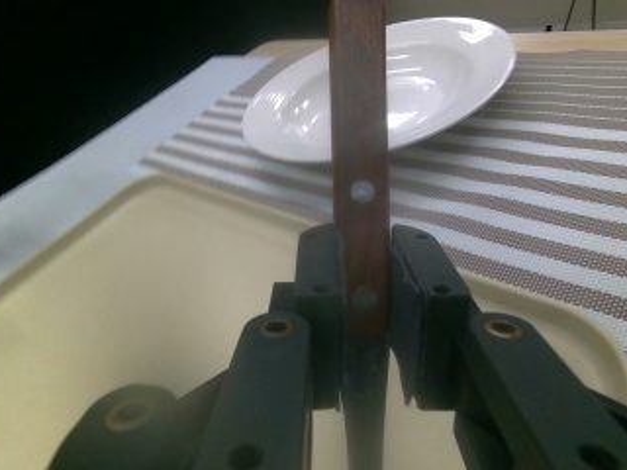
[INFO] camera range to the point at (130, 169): 16.9 in
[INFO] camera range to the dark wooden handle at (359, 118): 3.7 in
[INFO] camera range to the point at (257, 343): 2.6 in
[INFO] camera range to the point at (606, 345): 6.1 in
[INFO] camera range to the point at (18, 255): 14.7 in
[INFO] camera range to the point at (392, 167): 11.5 in
